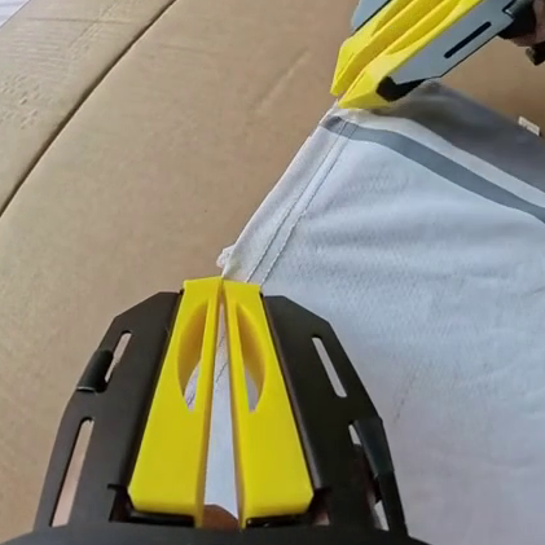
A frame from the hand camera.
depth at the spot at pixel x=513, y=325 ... 23 cm
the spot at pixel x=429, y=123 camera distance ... 29 cm
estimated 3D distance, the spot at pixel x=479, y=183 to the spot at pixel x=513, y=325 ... 11 cm
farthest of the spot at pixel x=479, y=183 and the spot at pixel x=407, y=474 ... The spot at pixel x=479, y=183
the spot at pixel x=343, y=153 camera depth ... 28 cm
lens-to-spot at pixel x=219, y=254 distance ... 26 cm
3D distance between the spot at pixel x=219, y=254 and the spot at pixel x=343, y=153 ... 13 cm
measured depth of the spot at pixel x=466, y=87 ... 31 cm
